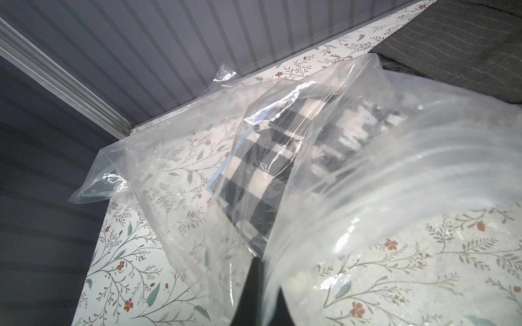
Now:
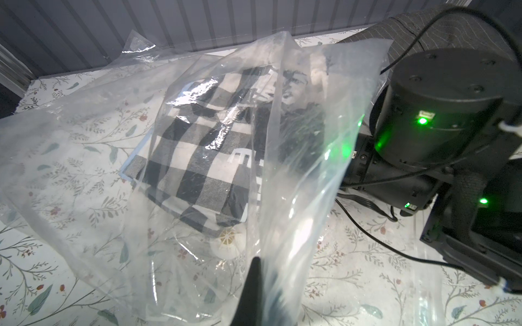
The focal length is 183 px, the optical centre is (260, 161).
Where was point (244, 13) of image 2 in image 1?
[281, 31]
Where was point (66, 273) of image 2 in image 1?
[168, 274]
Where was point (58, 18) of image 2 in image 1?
[144, 80]
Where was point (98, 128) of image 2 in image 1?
[176, 157]
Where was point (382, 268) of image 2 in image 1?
[489, 272]
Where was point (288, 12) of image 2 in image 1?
[323, 16]
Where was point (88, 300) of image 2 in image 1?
[186, 297]
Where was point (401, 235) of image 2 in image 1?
[511, 231]
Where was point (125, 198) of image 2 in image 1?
[202, 211]
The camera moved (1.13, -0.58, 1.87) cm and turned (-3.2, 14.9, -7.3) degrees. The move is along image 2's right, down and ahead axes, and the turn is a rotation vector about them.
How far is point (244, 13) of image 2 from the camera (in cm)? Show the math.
In image 1: (281, 31)
Lens distortion: small, but non-square pixels can throw off triangulation
Depth by eye ~ 45.0 cm
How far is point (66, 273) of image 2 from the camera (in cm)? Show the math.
In image 1: (168, 274)
Lens distortion: small, but non-square pixels can throw off triangulation
Depth by eye ~ 25.4 cm
